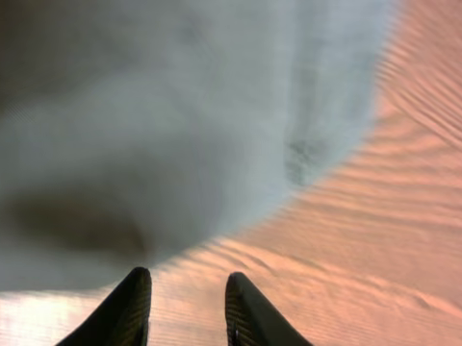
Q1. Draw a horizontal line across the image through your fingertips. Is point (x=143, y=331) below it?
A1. Yes.

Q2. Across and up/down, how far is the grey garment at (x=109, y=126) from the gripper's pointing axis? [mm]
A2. It's 40 millimetres to the left and 24 millimetres up.

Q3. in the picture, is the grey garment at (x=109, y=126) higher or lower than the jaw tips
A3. The grey garment at (x=109, y=126) is higher in the picture.

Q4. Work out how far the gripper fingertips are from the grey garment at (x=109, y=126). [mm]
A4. Around 94 millimetres to the grey garment at (x=109, y=126).

